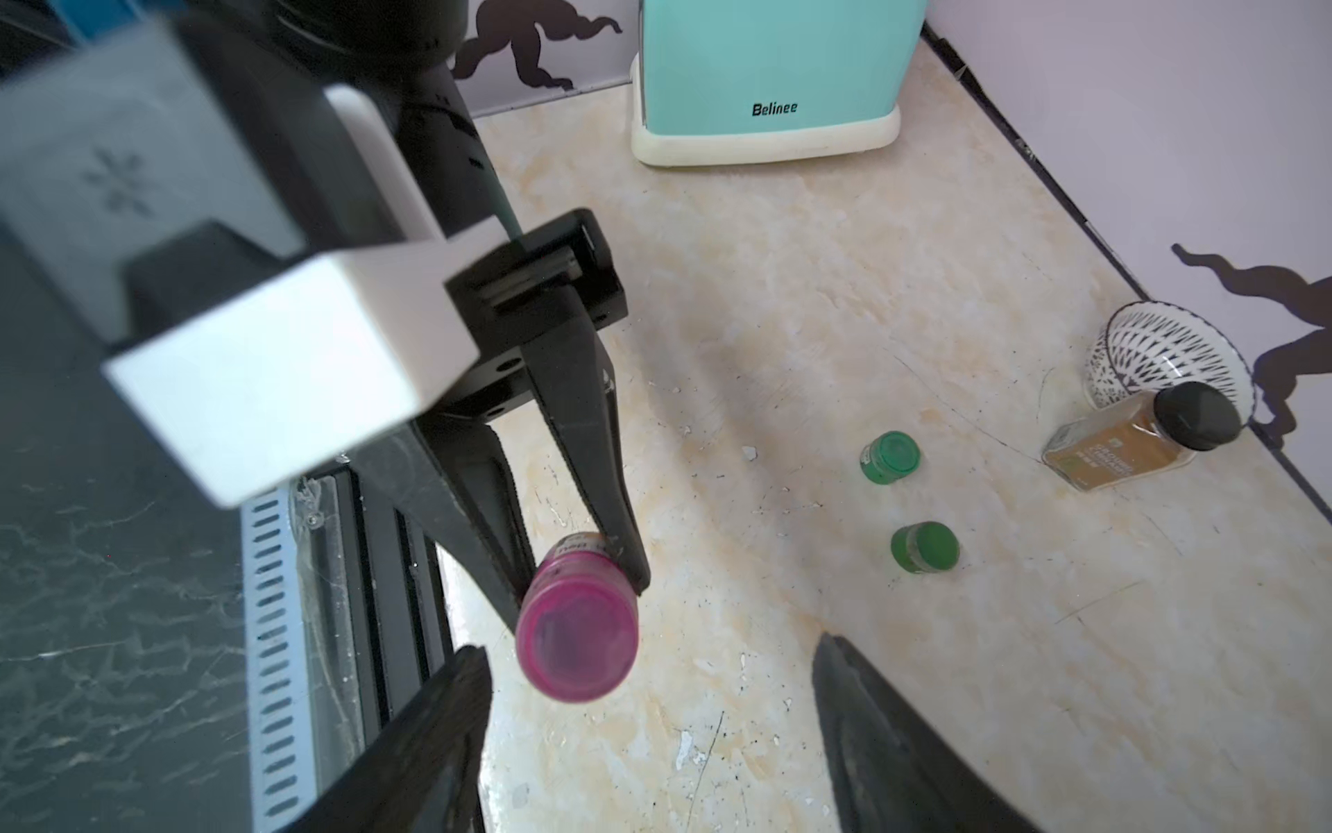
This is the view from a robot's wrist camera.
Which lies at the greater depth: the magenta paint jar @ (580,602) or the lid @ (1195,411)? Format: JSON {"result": "lid"}
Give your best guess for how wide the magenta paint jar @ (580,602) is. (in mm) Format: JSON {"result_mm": 31}
